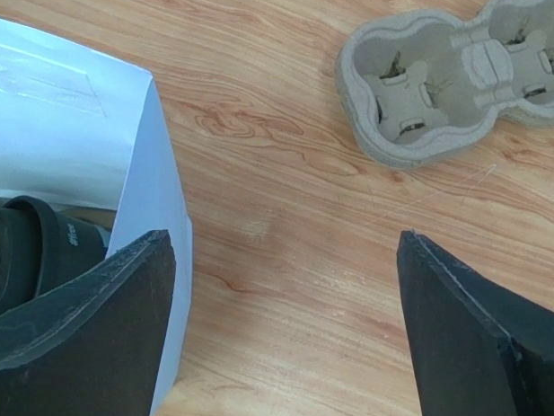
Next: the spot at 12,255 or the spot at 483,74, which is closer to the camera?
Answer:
the spot at 12,255
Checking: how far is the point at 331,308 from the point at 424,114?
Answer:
6.4 inches
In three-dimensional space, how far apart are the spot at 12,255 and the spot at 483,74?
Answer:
12.7 inches
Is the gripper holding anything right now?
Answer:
No, nothing between the fingers
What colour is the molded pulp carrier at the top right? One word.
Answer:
Grey
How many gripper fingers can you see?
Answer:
Two
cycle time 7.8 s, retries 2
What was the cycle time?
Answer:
7.8 s
